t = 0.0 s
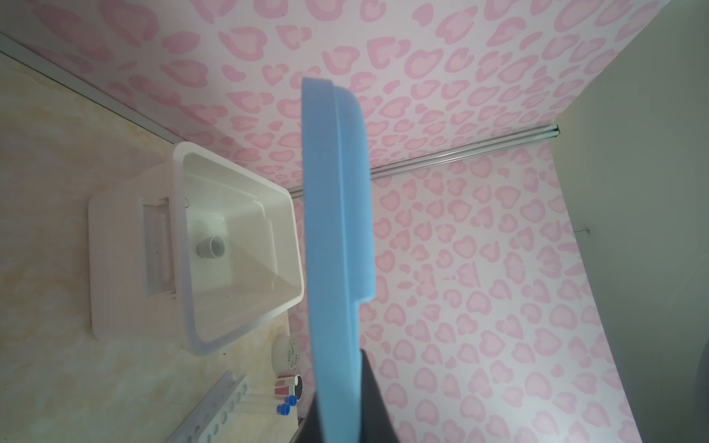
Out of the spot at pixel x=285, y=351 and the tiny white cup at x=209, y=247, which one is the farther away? The spot at pixel x=285, y=351, it's more distant.
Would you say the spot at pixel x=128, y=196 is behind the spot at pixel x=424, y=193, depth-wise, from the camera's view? nope
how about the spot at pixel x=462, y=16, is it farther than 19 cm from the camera yep
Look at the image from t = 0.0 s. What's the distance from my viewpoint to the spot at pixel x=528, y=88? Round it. It's roughly 60 cm from the lens.
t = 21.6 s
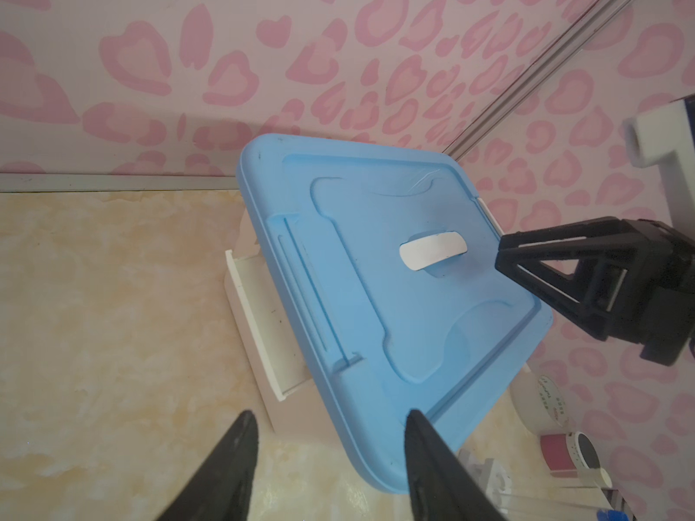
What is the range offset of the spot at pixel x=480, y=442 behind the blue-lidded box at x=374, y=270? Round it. I'd say 24 cm.
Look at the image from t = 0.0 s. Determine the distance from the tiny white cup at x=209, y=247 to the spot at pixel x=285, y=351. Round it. approx 38 cm
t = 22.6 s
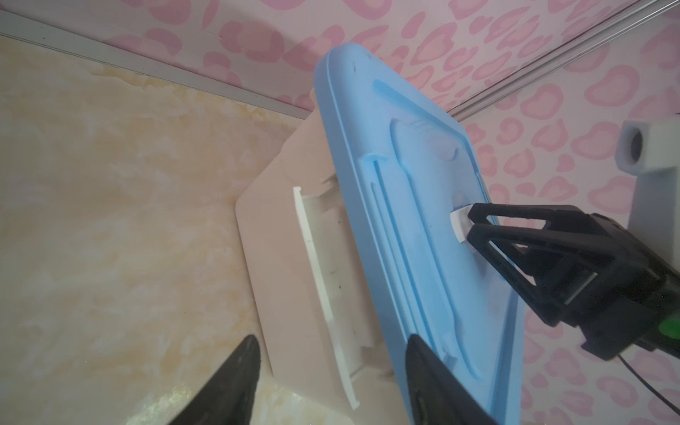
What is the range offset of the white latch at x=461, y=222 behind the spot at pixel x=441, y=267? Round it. The white latch at x=461, y=222 is farther by 6 cm.
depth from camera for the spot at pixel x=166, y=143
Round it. Close to 22 cm.
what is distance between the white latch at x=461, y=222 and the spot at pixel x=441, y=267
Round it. I get 8 cm.
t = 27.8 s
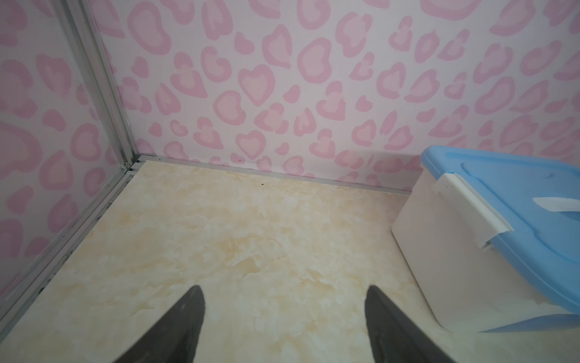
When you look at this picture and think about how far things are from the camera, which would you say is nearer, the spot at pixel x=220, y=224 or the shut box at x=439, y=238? The shut box at x=439, y=238, it seems.
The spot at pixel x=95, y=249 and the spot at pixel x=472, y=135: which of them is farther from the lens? I think the spot at pixel x=472, y=135.
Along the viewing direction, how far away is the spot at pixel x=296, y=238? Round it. Looks like 39 cm.
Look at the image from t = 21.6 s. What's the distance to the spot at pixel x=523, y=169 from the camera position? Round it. It's roughly 65 cm from the lens.
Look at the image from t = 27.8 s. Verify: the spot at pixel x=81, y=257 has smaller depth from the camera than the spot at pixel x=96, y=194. yep
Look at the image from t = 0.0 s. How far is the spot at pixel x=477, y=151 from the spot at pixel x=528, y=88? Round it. ~23 cm
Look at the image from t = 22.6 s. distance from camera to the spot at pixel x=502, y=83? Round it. I'd estimate 56 cm.
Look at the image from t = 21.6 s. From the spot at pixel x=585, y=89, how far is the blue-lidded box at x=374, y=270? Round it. They're about 61 cm apart.
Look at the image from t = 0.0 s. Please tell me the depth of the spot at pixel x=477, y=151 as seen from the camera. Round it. Around 82 cm.
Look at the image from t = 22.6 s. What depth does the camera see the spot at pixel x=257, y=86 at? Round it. Depth: 34 cm.
